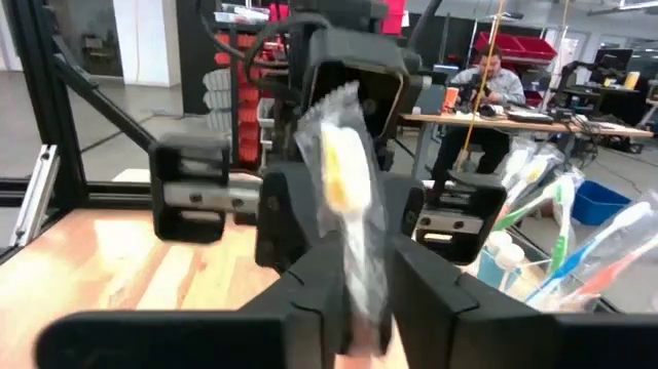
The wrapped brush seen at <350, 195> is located 1.6 cm from the end effector's fingertips.
